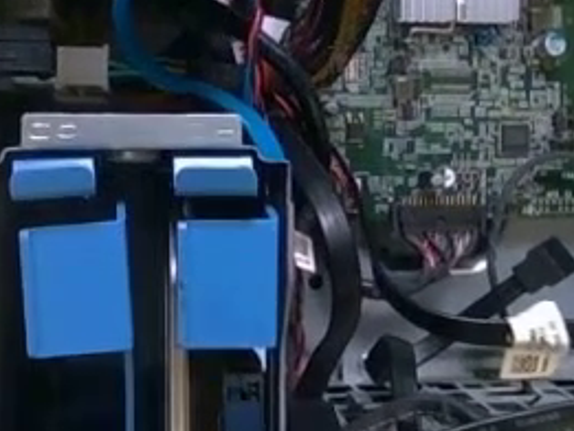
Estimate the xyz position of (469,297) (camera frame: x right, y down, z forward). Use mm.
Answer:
(66, 30, 329)

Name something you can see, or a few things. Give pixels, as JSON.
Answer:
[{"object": "blue disk wire", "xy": [124, 20]}]

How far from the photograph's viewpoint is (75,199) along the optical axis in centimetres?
17.2

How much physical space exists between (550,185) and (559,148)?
0.014 metres

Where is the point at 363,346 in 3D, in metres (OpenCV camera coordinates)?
(0.027, 0.047, 0.320)

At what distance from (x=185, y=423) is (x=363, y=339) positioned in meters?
0.145

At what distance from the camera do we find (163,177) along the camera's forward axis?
0.180m

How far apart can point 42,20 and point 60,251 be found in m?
0.078

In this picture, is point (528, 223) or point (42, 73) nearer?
point (42, 73)

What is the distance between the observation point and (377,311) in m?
0.319

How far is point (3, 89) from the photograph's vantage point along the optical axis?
0.196m

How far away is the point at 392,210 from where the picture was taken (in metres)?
0.318

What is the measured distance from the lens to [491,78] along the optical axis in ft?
1.061

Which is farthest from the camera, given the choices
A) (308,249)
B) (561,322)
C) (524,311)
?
(524,311)

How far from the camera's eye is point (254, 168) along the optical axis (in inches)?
6.80

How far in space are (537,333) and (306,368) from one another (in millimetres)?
104

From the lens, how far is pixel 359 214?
12.51 inches

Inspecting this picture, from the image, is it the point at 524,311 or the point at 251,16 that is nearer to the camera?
the point at 251,16
